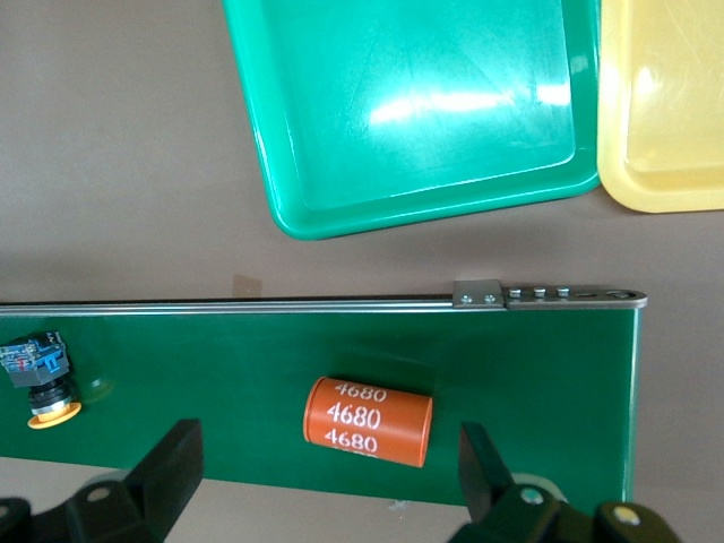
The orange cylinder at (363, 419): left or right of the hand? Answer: Right.
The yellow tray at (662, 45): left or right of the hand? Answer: Right.
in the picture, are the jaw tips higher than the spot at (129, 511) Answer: Yes.
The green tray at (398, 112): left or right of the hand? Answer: Right.
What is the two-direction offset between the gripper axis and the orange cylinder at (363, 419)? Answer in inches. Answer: Right 0.4 in; down 2.0 in.
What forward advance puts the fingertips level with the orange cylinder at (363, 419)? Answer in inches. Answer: About 4.7 in.
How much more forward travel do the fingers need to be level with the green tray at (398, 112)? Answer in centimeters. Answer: About 18.7 cm.
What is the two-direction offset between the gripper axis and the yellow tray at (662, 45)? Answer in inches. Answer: Right 8.0 in; up 7.5 in.
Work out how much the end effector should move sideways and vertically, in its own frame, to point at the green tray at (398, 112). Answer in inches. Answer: Right 1.5 in; up 6.3 in.
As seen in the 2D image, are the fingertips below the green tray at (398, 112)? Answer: Yes.
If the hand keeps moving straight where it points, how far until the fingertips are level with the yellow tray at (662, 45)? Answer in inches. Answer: About 5.4 in.
